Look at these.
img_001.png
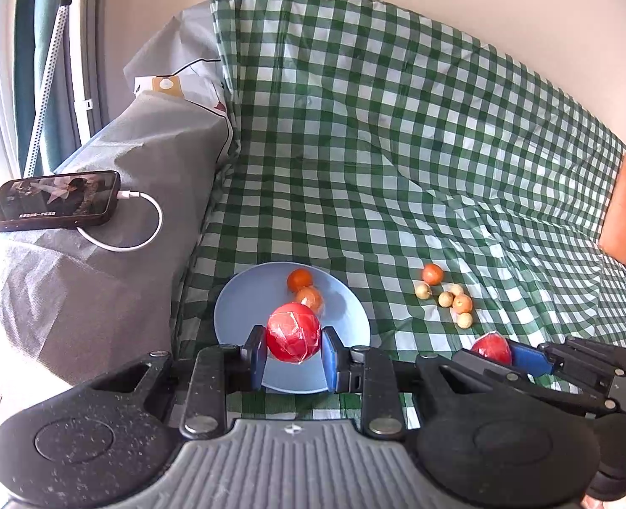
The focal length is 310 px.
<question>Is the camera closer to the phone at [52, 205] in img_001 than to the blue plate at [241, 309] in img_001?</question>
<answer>Yes.</answer>
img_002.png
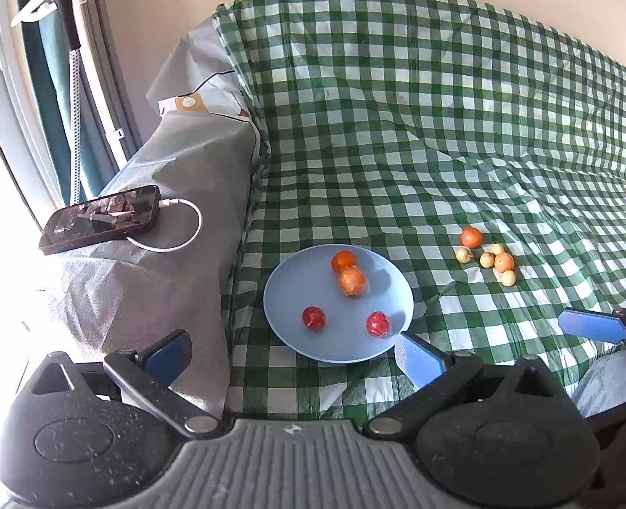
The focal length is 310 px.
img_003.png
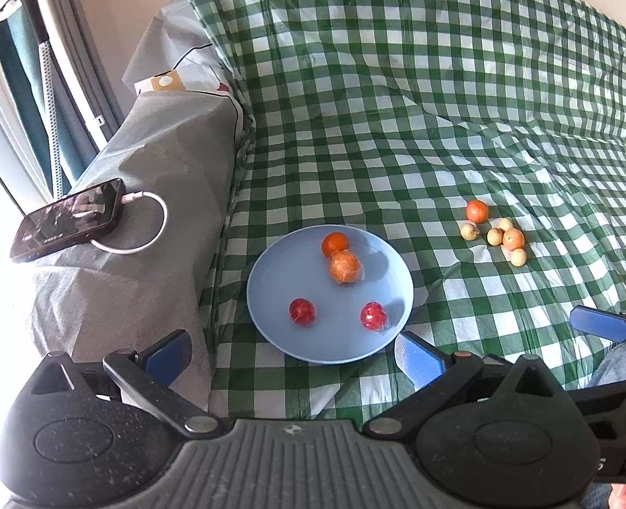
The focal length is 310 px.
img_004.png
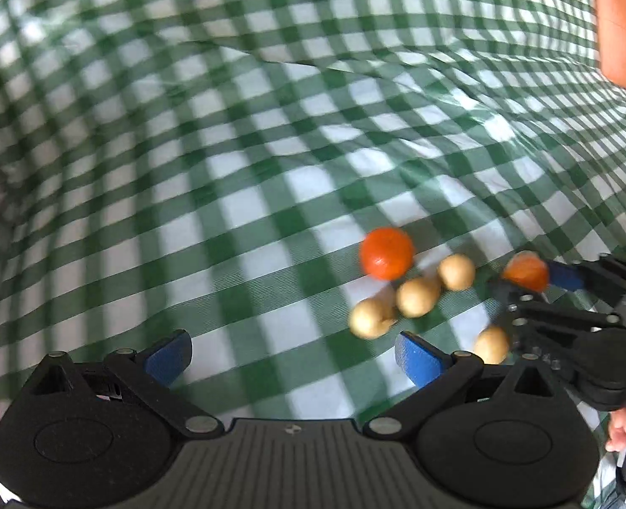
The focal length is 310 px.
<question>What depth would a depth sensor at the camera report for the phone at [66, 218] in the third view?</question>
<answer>0.250m.</answer>
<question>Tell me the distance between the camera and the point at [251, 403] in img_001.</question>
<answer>0.307m.</answer>
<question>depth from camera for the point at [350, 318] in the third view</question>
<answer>0.350m.</answer>
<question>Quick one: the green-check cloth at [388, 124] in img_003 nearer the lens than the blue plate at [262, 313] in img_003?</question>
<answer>No.</answer>
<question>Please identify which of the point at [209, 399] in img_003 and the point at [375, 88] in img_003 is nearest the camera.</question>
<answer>The point at [209, 399] in img_003.</answer>
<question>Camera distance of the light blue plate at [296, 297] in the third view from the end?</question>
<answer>0.415m.</answer>
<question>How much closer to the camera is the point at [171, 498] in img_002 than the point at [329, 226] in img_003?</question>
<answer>0.384m.</answer>
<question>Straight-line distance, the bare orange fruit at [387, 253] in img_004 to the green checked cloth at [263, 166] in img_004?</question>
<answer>0.144m.</answer>
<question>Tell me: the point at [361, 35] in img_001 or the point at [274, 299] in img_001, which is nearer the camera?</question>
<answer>The point at [274, 299] in img_001.</answer>
